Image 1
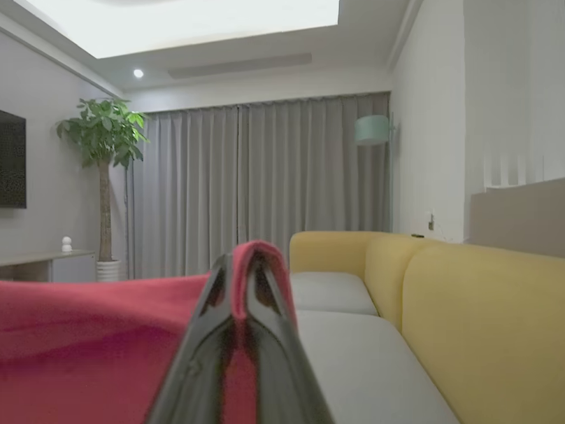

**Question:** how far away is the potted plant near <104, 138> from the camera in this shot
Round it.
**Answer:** 10 ft

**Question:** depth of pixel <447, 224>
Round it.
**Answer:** 6 ft

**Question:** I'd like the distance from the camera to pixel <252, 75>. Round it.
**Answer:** 12 ft

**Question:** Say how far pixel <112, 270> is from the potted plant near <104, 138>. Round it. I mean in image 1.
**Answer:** 4 ft

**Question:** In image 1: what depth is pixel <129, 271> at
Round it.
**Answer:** 12 ft

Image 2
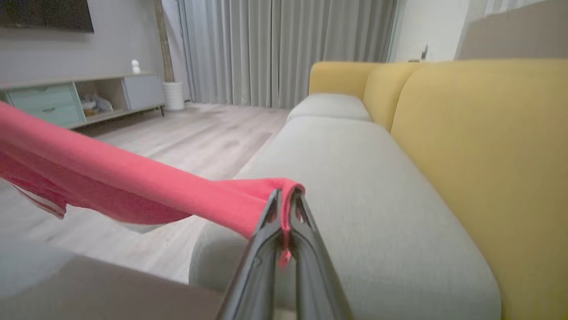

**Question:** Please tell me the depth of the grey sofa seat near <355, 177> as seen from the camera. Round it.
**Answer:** 2 ft

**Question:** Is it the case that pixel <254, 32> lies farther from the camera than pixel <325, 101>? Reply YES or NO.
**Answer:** YES

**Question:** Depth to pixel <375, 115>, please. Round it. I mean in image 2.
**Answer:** 5 ft

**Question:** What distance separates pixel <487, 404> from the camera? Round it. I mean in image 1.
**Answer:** 2 ft

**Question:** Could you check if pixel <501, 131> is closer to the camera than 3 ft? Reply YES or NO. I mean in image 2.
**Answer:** YES

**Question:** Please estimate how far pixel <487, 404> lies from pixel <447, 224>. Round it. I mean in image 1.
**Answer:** 4 ft

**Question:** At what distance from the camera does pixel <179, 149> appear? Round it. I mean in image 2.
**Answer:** 6 ft

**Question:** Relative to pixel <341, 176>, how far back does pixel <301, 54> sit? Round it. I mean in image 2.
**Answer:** 8 ft

